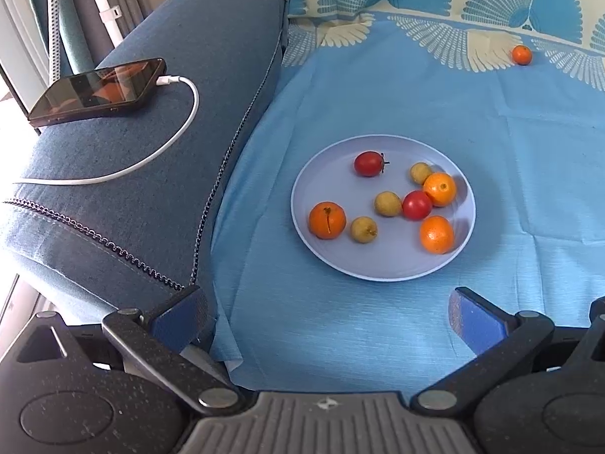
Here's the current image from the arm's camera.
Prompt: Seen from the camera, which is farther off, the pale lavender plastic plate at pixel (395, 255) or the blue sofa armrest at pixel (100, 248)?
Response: The pale lavender plastic plate

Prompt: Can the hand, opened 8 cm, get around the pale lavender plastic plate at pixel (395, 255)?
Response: No

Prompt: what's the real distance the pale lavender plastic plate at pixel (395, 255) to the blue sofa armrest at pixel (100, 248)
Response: 26.3 cm

